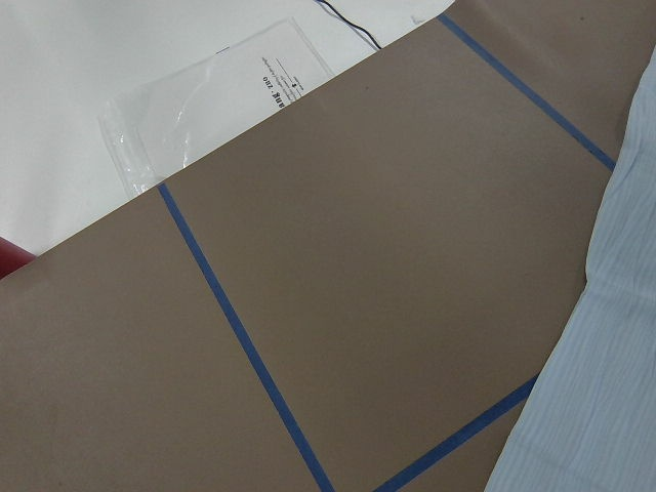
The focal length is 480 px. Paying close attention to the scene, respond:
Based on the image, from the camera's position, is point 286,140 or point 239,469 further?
point 286,140

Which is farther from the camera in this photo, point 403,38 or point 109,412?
point 403,38

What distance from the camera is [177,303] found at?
0.493m

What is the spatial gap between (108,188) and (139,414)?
1.231 feet

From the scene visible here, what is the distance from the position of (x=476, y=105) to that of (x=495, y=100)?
0.022 meters

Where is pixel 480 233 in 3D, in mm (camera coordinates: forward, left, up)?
(473, -150, 16)

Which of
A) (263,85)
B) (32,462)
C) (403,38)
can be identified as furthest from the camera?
(263,85)

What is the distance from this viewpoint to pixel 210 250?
0.511 metres

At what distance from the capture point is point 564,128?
50.5cm

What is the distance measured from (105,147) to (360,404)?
56.2 centimetres

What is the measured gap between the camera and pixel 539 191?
48.1 centimetres

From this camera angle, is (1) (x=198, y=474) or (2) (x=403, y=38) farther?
(2) (x=403, y=38)

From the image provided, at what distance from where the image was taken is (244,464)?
421mm

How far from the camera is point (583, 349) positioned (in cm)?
41.3

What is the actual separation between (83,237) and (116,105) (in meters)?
0.314

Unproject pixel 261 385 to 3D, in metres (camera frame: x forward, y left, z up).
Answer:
(0.446, 0.062, -0.128)

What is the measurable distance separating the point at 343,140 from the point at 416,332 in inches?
9.15

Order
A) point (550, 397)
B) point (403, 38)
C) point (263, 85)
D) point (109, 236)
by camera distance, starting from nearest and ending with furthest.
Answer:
point (550, 397) → point (109, 236) → point (403, 38) → point (263, 85)

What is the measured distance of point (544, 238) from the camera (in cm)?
46.1

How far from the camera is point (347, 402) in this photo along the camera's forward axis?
0.428m

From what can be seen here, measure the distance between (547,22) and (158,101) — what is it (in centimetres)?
56.0

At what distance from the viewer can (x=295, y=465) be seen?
1.358ft

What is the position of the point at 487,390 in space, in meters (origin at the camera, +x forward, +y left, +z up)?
(0.415, -0.138, -0.123)
